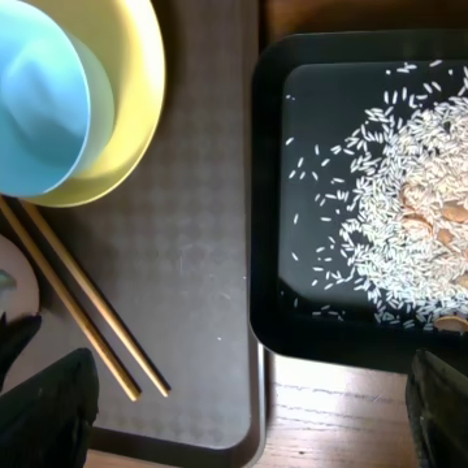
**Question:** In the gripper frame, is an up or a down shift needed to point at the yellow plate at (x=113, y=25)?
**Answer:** up

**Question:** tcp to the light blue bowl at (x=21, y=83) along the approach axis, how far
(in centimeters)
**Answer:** 25.1

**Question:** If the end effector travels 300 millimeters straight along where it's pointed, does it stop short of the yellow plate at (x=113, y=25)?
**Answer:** no

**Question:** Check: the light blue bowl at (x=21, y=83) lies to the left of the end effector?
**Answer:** yes

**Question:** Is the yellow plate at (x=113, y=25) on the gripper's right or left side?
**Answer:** left

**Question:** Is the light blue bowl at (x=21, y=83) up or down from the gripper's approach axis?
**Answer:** up

